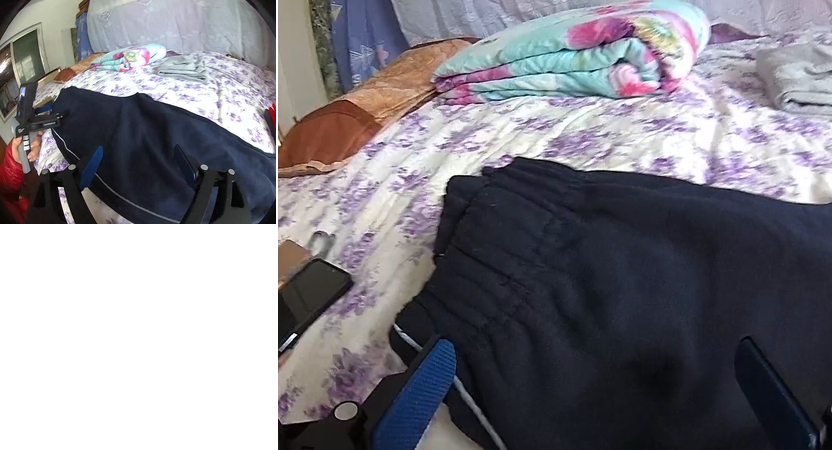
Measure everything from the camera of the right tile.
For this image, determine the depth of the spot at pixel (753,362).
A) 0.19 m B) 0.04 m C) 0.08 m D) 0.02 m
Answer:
C) 0.08 m
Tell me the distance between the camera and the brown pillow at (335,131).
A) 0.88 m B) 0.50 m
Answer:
B) 0.50 m
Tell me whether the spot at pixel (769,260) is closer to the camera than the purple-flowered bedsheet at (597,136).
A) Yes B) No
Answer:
A) Yes
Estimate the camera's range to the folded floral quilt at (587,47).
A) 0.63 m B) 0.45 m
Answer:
B) 0.45 m
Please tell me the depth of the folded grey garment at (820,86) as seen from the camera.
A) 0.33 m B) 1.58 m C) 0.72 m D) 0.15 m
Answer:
A) 0.33 m
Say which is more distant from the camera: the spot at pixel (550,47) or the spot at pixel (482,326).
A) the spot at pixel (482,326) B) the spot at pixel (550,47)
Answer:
B) the spot at pixel (550,47)
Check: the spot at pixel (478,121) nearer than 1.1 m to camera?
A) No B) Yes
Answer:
B) Yes
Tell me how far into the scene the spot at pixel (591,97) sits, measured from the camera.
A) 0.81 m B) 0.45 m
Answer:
B) 0.45 m
